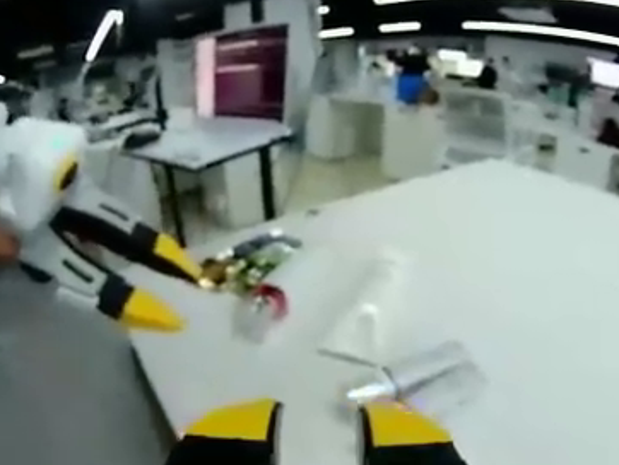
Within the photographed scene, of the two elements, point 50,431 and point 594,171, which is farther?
point 594,171

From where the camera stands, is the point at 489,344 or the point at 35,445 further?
the point at 489,344

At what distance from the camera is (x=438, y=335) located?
356 millimetres

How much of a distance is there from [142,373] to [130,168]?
1.554m

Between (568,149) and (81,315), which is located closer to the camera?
(81,315)

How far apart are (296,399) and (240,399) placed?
0.050 metres

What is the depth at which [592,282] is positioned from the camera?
414 mm

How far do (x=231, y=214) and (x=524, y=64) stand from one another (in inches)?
177.41

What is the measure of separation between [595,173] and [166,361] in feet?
7.852

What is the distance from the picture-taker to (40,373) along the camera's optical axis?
28.8 cm

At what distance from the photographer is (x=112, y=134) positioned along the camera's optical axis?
1.452 metres

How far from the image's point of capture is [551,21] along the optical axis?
135.65 inches

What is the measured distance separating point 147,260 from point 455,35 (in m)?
5.433

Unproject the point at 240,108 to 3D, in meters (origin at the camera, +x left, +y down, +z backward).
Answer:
(0.158, -0.283, -0.784)

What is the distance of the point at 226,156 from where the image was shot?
633mm

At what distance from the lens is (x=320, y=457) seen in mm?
236

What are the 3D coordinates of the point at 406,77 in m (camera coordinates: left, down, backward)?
(-0.807, -1.299, -2.770)

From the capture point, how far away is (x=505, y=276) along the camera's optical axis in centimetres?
45.3

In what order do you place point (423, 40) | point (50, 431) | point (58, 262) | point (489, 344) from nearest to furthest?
point (58, 262), point (50, 431), point (489, 344), point (423, 40)

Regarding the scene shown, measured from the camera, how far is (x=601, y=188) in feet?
5.545

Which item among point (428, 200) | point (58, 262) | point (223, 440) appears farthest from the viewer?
point (428, 200)

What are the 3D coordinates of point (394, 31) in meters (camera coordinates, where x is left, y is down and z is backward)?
(-1.210, -2.893, -4.544)

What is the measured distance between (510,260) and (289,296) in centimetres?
33.5
